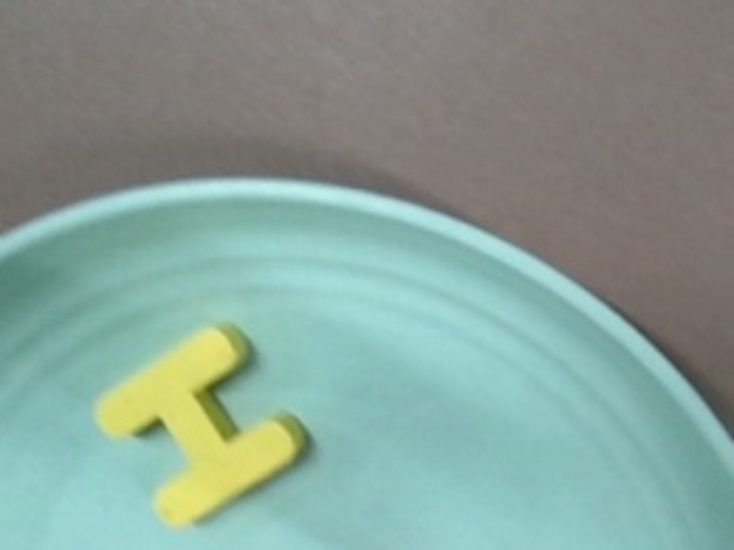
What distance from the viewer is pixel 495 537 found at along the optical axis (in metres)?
0.205

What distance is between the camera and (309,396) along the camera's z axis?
0.210 m

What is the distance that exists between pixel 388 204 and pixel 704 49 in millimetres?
64

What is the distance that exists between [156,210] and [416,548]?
3.15 inches

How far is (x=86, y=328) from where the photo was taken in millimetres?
212

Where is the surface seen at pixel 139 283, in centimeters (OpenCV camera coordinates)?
(-4.2, 0.2, 20.8)

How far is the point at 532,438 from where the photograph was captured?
0.659 ft

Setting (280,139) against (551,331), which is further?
(280,139)

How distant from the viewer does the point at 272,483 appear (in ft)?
0.700

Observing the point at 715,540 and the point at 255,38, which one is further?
the point at 255,38

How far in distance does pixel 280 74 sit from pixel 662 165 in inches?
2.84

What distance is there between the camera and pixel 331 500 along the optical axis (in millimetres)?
211

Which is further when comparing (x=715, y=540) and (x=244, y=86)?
(x=244, y=86)

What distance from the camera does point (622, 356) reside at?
18.4 cm

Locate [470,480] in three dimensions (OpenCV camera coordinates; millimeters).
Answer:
(20, 39, 205)

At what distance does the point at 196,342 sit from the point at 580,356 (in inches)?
2.80

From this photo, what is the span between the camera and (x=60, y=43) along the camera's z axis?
219 millimetres

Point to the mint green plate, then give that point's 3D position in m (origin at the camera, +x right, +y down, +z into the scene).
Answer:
(701, 469), at (0.058, 0.034, 0.184)
